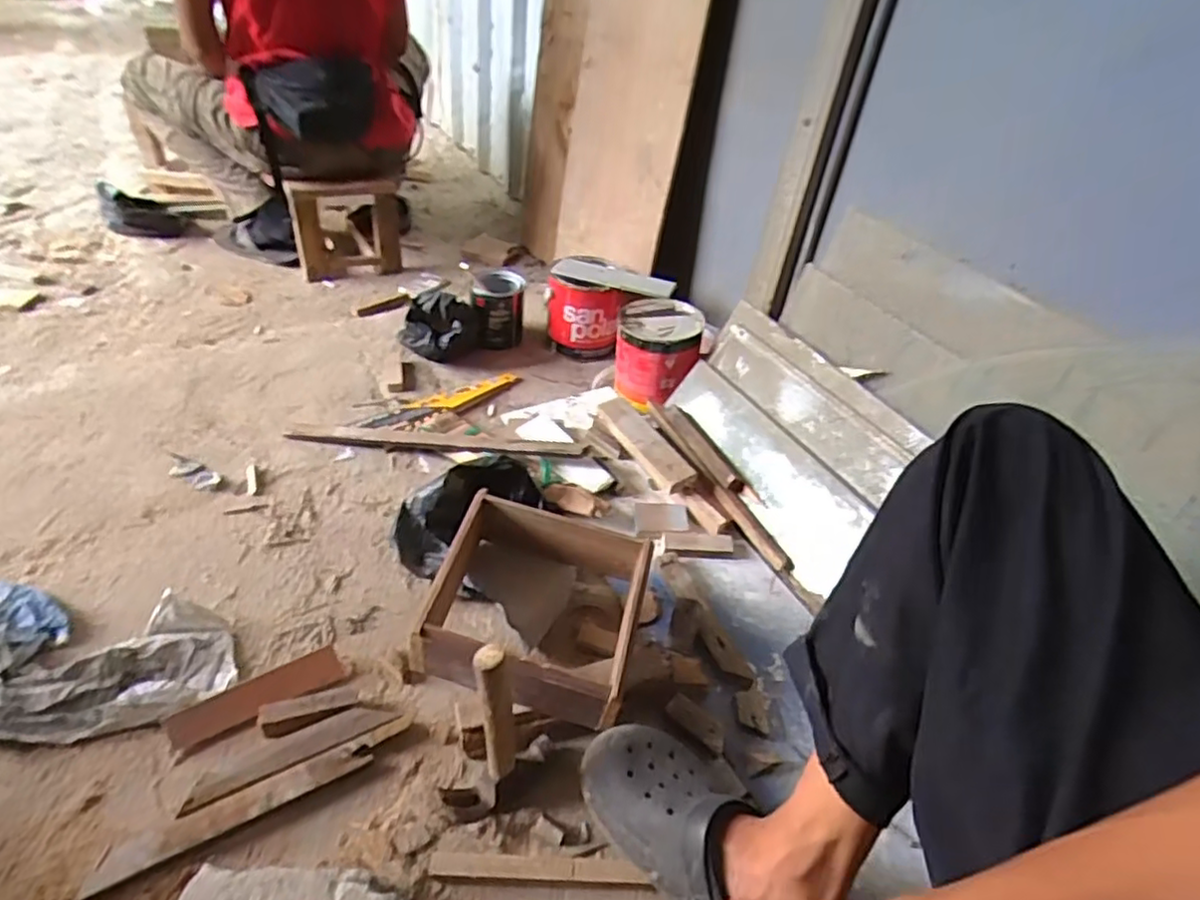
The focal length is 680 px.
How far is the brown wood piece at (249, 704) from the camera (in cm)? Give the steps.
Edges: (167, 737), (339, 659)
True size ≈ 21.0 cm
Size in pixels = √((339 - 167)² + (737 - 659)²) = 189 px
Depth = focal length · true size / size in pixels = 680 · 21.0 / 189 = 75.6 cm
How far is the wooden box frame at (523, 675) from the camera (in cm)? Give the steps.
Edges: (432, 581), (633, 644)
True size ≈ 24.0 cm
Size in pixels = √((633 - 432)² + (644 - 581)²) = 211 px
Depth = focal length · true size / size in pixels = 680 · 24.0 / 211 = 77.3 cm
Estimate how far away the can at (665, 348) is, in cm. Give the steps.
Edges: (644, 298), (644, 411)
True size ≈ 20.5 cm
Size in pixels = 411 - 298 = 113 px
Depth = focal length · true size / size in pixels = 680 · 20.5 / 113 = 123.4 cm
